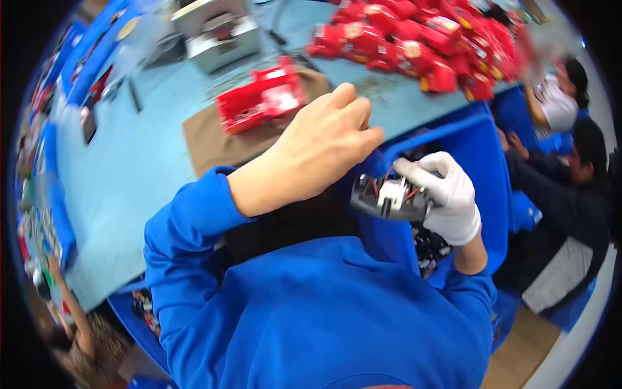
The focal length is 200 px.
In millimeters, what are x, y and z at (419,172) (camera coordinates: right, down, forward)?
(101, -25, 180)

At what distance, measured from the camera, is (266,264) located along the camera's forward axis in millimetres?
338

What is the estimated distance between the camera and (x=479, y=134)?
0.430 metres

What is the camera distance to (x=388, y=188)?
18.1 centimetres

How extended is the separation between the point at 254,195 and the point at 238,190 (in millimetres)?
17

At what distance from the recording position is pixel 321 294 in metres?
0.230

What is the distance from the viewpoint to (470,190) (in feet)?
0.531

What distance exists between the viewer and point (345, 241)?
1.309 feet

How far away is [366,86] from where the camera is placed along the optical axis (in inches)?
13.78

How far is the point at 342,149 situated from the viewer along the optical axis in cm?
14.4

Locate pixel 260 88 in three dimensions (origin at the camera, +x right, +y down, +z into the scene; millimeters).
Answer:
(-84, -160, 253)

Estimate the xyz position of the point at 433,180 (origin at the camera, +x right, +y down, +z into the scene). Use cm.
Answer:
(11.4, -1.8, 17.4)

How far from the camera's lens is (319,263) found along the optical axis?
1.034 feet
